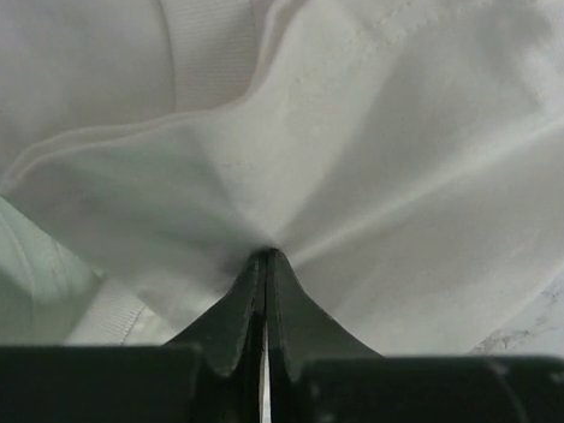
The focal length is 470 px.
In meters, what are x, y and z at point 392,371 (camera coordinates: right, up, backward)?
(0.008, -0.011, -0.033)

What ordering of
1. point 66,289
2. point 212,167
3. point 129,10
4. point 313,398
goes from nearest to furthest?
1. point 313,398
2. point 129,10
3. point 212,167
4. point 66,289

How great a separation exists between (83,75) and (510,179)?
0.426ft

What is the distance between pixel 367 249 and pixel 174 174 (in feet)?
0.229

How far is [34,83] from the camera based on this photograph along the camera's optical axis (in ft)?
0.348

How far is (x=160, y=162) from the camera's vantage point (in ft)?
0.398

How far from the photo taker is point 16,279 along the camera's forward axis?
136mm

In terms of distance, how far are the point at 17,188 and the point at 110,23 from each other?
0.050 metres

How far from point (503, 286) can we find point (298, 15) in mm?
127

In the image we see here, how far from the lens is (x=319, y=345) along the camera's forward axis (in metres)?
0.079

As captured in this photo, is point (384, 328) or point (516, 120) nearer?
point (516, 120)

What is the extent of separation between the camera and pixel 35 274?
0.451ft

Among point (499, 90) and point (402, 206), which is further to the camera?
point (402, 206)

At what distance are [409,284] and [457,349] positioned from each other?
5.4 centimetres

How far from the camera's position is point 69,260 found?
0.457 ft

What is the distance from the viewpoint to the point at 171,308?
155mm

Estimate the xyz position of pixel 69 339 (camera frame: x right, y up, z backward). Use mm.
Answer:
(-71, -43, -156)

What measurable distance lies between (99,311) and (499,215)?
136 millimetres

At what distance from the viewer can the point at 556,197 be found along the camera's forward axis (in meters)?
0.158

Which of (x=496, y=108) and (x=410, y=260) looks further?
(x=410, y=260)

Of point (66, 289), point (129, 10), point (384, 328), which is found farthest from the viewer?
point (384, 328)

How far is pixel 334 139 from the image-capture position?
0.129m

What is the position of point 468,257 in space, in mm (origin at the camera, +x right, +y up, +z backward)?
(65, -16, -165)
